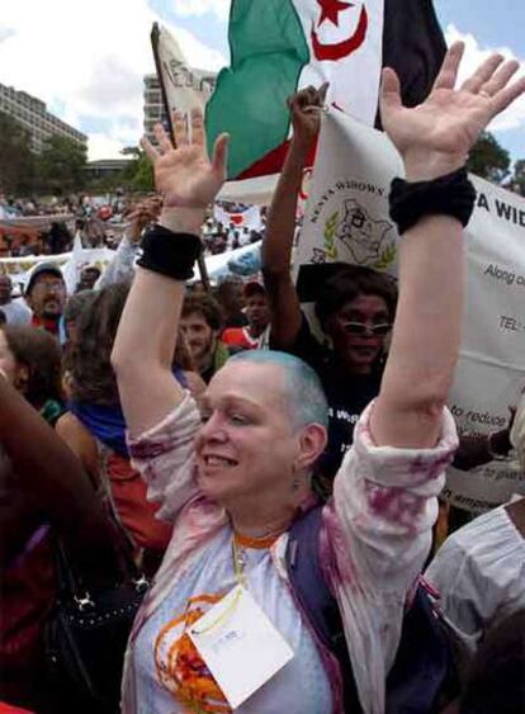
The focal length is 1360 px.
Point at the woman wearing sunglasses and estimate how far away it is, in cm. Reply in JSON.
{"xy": [335, 301], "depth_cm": 361.8}
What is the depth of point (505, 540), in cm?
303.7
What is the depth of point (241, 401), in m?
2.704
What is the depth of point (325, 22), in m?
3.997
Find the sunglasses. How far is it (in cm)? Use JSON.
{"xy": [367, 329], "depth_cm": 359.8}
